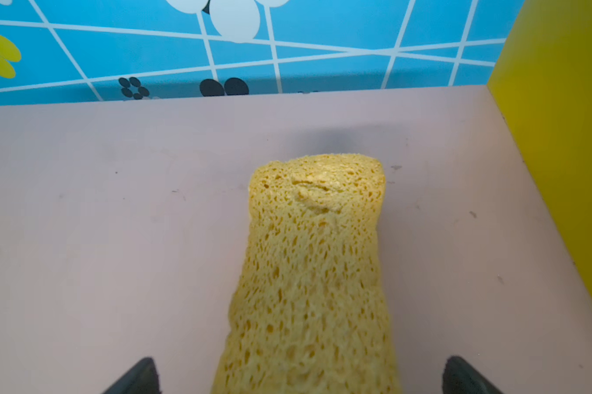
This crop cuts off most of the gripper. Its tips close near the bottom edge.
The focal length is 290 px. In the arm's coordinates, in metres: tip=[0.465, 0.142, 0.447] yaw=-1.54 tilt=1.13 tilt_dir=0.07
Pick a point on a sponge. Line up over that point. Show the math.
Sponge: at (307, 392)
Spot straight below the gripper: (292, 374)
Error right in the picture ≈ 0.005 m
Error up in the picture ≈ -0.004 m
Picture right, in the arm's axes = (cos(yaw), sin(yaw)) = (cos(-1.54), sin(-1.54)) = (0.031, -1.000)
Picture up, in the arm's axes = (-sin(yaw), cos(yaw)) = (1.000, 0.031)
Move = error right × picture right + error up × picture up = 0.005 × (0.031, -1.000) + (-0.004) × (1.000, 0.031) = (-0.004, -0.005) m
New position = tip + move = (0.465, 0.142) + (-0.004, -0.005) = (0.461, 0.137) m
Length of the move = √((-0.004)² + (-0.005)²) = 0.006 m
Lined up before moving (within 0.02 m)? 0.006 < 0.02, so yes
